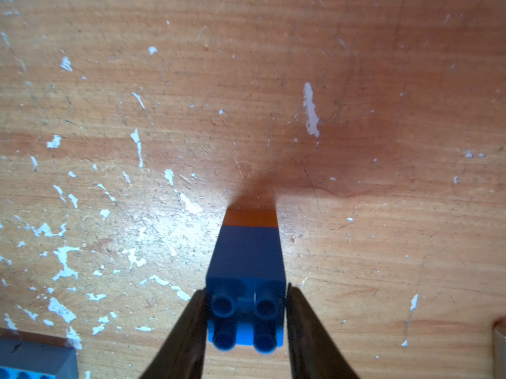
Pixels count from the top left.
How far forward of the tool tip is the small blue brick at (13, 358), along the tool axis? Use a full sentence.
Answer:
The remaining forward travel before the fingers are even with the small blue brick at (13, 358) is 3.0 centimeters.
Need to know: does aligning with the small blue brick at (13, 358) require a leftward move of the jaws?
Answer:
yes
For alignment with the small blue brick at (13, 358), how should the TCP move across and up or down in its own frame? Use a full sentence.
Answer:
In the gripper frame, pointing the fingers straight at the small blue brick at (13, 358) calls for a shift of 17.9 centimeters left and 10.7 centimeters down.
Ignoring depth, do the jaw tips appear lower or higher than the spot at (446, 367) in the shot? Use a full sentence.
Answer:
The jaw tips are higher in the shot.
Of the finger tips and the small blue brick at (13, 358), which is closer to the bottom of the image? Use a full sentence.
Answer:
The small blue brick at (13, 358) is nearer the bottom of the image than the finger tips.
